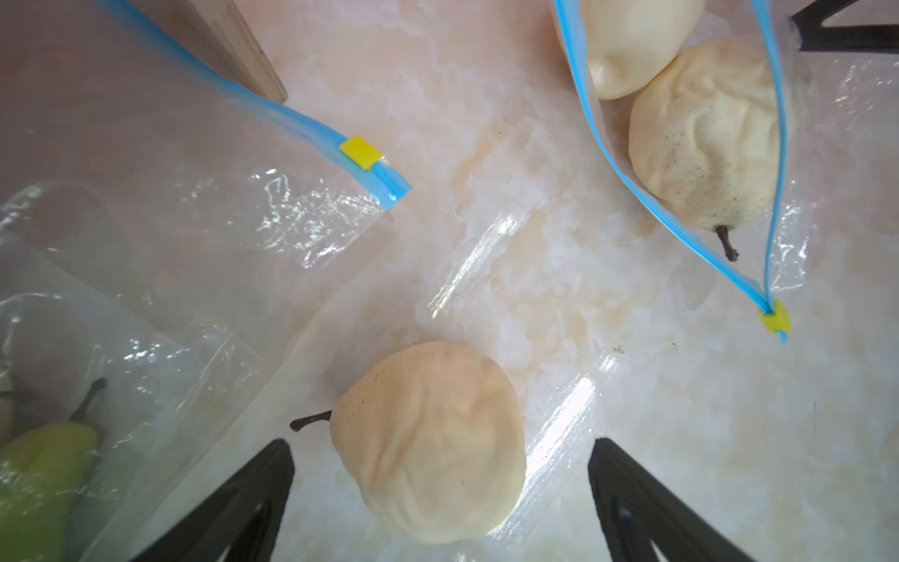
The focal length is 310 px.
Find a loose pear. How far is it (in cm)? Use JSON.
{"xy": [428, 467], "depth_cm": 11.4}
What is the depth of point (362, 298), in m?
0.18
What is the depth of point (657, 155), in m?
0.16
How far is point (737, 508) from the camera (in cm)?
18.7
